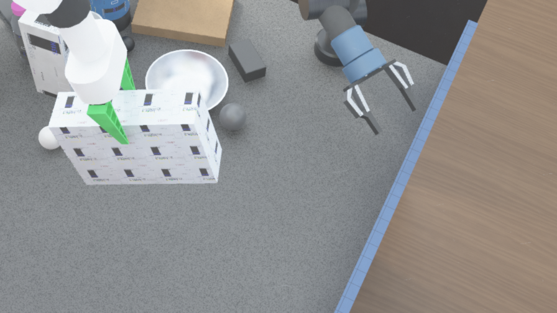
[request] Which is nearer in depth, the block seen at (247, 60) or the box seen at (152, 133)?
[reply] the box
[request] Check if the bowl seen at (189, 74) is closer to camera than the spot at pixel (98, 56). Yes or no?
[reply] no
[request] Now find how far the bowl seen at (189, 74) is from the spot at pixel (98, 56). [m]
[reply] roughly 0.59 m
[request] From the box seen at (152, 133), how far is the spot at pixel (0, 127), in m?
[reply] roughly 0.50 m
